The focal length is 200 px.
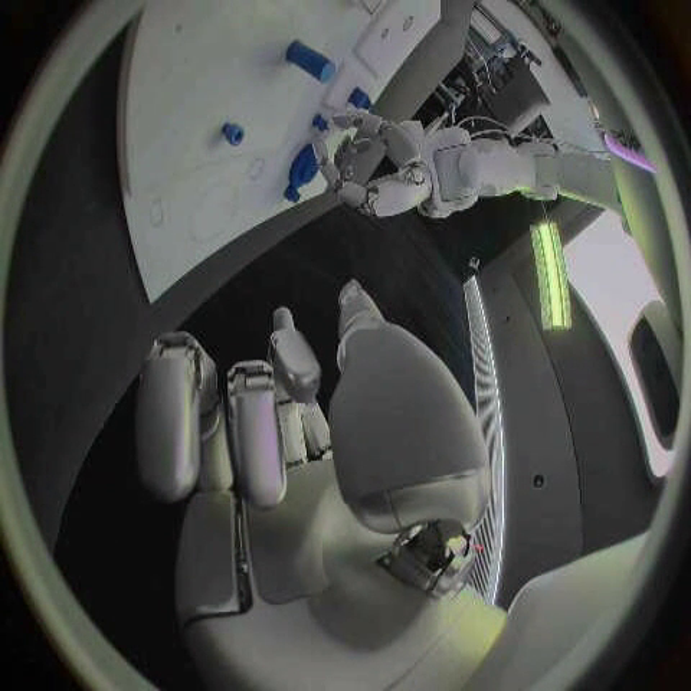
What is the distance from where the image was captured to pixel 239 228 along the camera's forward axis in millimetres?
225

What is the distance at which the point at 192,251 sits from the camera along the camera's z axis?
6.62 inches

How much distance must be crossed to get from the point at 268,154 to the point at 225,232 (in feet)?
0.30

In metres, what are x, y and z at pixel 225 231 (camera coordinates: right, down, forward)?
(-0.143, -0.114, 0.201)

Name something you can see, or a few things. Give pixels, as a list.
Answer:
- board [200, 117]

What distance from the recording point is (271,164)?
0.618ft

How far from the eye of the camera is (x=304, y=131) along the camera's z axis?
0.19 meters

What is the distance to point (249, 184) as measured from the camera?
18.4 centimetres

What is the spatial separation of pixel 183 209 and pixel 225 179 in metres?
0.05

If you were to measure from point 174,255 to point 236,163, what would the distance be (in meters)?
0.10

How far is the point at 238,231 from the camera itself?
0.745ft

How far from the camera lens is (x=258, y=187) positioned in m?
0.20

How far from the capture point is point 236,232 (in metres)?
0.23

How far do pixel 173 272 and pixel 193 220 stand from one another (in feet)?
0.17

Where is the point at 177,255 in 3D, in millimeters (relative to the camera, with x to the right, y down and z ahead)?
(-168, -74, 151)
